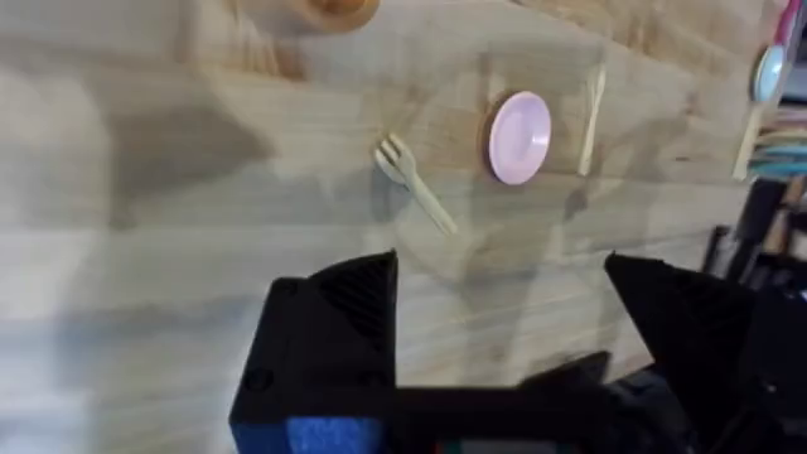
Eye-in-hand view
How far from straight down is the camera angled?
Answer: around 42 degrees
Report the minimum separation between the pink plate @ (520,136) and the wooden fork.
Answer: around 5 cm
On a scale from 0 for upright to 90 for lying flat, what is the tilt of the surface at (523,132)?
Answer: around 86 degrees
